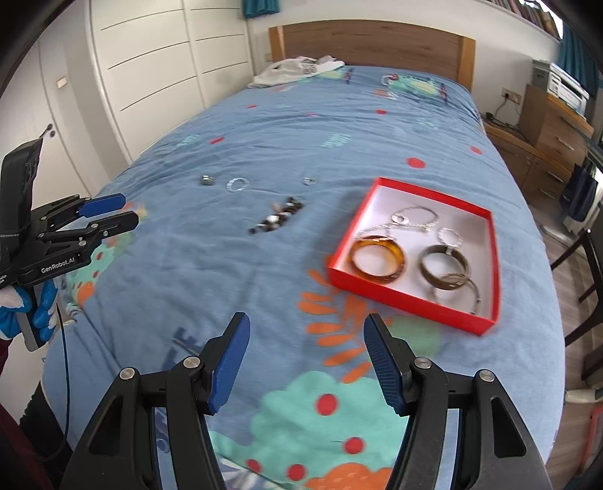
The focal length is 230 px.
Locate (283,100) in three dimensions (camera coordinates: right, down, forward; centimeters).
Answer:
(-10.2, -68.4, 84.8)

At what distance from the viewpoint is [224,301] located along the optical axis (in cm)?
27.8

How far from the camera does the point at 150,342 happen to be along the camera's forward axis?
25.1 cm

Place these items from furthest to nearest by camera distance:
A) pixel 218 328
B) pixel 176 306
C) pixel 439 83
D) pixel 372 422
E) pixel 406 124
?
1. pixel 439 83
2. pixel 406 124
3. pixel 176 306
4. pixel 218 328
5. pixel 372 422

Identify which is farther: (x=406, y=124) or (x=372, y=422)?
(x=406, y=124)

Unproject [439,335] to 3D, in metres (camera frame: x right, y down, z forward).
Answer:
(0.147, 0.086, 0.217)

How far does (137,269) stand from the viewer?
33.3 centimetres

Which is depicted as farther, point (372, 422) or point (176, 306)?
point (176, 306)

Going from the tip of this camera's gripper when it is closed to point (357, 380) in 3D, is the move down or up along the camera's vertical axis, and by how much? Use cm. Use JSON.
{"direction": "down", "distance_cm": 8.7}

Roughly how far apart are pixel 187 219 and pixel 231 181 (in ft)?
0.394

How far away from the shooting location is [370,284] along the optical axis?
23.9cm

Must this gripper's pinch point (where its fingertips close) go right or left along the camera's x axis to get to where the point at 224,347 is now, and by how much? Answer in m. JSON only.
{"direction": "left", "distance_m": 0.034}

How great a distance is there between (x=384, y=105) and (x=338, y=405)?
957 millimetres

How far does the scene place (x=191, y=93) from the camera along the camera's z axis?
46.39 inches

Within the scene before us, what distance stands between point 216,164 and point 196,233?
231mm

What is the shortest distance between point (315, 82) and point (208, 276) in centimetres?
130.4

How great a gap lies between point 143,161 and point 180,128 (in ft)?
0.921

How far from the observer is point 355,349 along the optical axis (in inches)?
8.91

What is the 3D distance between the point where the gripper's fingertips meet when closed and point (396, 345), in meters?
0.057

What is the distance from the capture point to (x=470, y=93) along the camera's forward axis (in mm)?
1010

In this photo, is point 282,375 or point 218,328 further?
point 218,328

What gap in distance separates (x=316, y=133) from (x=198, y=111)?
1.323 metres

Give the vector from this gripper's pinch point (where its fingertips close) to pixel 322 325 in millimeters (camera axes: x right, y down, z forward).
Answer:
(16, 39, 118)

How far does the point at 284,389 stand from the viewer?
20.6 centimetres

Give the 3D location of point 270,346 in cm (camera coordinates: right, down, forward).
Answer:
(-4.0, 9.8, 24.0)

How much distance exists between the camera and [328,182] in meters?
0.404

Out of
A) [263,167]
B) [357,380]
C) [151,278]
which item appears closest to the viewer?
[357,380]
